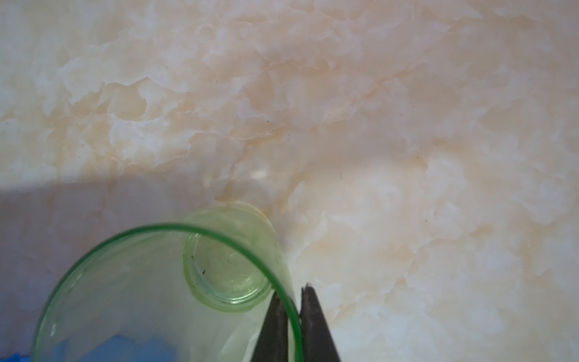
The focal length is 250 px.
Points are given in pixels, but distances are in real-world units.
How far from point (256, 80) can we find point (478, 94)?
0.503 ft

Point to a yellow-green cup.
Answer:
[162,314]

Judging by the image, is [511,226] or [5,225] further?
[5,225]

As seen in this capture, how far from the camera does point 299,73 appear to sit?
0.567 feet

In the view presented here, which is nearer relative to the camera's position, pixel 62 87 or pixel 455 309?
pixel 455 309

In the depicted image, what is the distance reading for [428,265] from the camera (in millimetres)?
166

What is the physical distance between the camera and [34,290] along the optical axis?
7.33 inches

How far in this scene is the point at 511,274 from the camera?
0.533ft

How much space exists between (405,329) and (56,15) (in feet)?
1.08

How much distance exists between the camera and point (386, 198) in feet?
0.55

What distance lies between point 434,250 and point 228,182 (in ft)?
0.47

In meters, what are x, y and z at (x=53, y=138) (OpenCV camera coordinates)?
(-0.174, -0.030, 0.186)

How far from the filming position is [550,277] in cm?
16.1

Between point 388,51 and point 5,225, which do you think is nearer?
point 388,51

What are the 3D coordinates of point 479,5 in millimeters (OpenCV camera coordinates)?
(133, -115, 163)

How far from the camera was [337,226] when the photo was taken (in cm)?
17.1

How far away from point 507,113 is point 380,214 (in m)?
0.11

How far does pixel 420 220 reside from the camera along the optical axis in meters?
0.17
